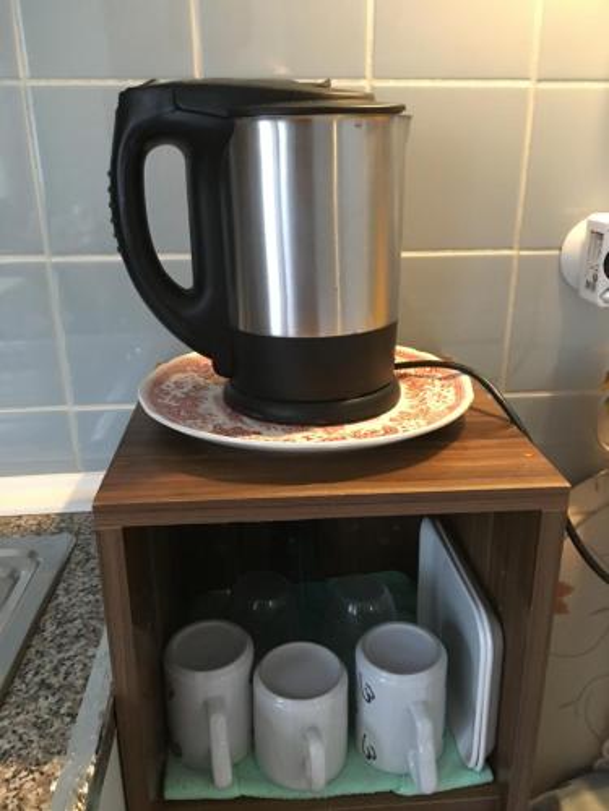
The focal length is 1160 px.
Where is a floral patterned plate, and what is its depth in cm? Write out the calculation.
Location: (221, 425)
Edge pixels: (143, 406), (465, 409)
Apparent size = √((465 - 143)² + (409 - 406)²) = 322 px
Actual size ≈ 24.0 cm
Depth = focal length × actual size / apparent size = 1160 × 24.0 / 322 = 86.5 cm
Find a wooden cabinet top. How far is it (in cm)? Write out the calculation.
Location: (325, 477)
Edge pixels: (101, 487), (556, 471)
Apparent size = √((556 - 101)² + (487 - 471)²) = 455 px
Actual size ≈ 30.8 cm
Depth = focal length × actual size / apparent size = 1160 × 30.8 / 455 = 78.5 cm
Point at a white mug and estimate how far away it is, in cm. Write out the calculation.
Location: (401, 701)
Edge pixels: (395, 623), (421, 792)
Apparent size = √((421 - 395)² + (792 - 623)²) = 171 px
Actual size ≈ 12.8 cm
Depth = focal length × actual size / apparent size = 1160 × 12.8 / 171 = 86.8 cm
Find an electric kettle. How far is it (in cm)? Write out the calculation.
Location: (273, 239)
Edge pixels: (211, 80), (345, 420)
Apparent size = √((345 - 211)² + (420 - 80)²) = 365 px
Actual size ≈ 25.4 cm
Depth = focal length × actual size / apparent size = 1160 × 25.4 / 365 = 80.7 cm
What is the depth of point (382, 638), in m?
0.918
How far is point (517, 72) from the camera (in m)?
0.969
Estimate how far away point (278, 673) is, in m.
0.892
